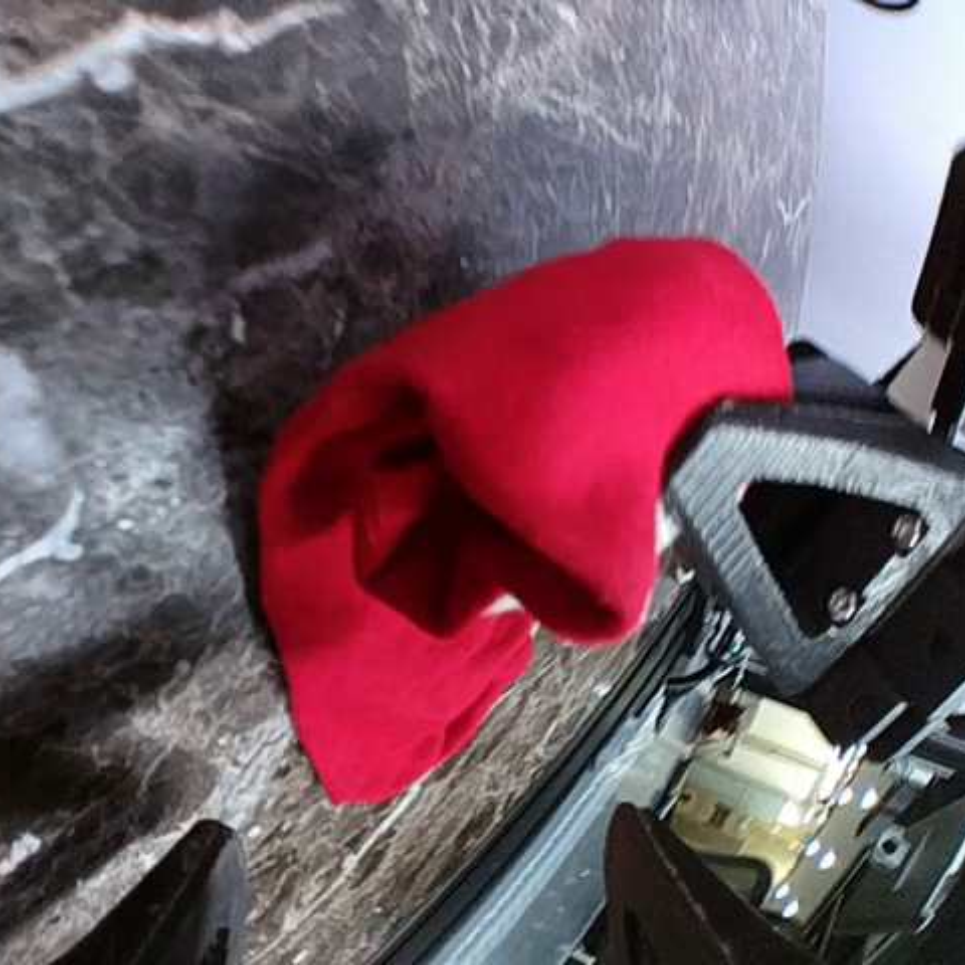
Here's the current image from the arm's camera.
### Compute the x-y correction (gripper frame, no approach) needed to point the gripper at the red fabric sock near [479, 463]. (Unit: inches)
right by 0.2; up by 2.2

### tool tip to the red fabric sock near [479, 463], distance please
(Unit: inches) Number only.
2.2

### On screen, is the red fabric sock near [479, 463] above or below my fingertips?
above

